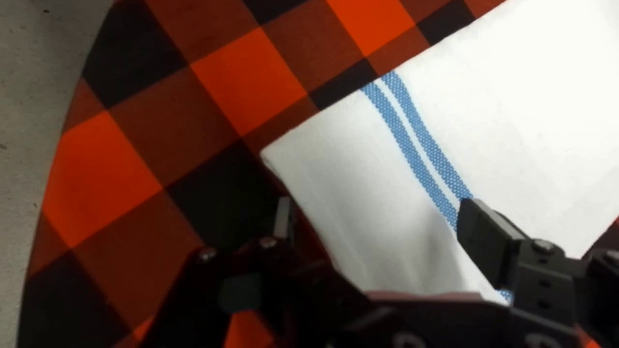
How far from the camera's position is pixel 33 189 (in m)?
0.765

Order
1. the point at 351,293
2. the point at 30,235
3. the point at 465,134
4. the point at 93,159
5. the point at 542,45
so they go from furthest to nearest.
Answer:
the point at 30,235 > the point at 542,45 > the point at 465,134 > the point at 93,159 > the point at 351,293

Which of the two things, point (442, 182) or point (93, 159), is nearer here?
point (93, 159)

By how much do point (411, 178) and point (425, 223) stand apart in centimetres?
2.3

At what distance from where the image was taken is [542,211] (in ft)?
0.641

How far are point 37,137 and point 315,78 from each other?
2.793ft

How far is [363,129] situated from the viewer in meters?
0.171

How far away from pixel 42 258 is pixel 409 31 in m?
0.202

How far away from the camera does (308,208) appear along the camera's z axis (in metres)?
0.159

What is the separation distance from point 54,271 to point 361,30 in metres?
0.177

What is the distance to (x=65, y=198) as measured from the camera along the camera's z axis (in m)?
0.140

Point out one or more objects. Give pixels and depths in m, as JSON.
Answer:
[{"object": "towel", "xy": [483, 126], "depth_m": 0.196}, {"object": "counter", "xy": [249, 79], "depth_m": 0.167}]

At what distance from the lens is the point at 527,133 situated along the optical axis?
203 mm

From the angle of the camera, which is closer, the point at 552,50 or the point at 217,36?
the point at 217,36

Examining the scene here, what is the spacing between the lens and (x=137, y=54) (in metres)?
0.156

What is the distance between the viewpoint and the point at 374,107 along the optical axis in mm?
175

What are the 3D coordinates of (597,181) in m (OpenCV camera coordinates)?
(0.172, 0.003, 0.212)

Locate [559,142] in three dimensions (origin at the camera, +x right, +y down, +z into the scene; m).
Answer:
(0.146, -0.019, 0.208)
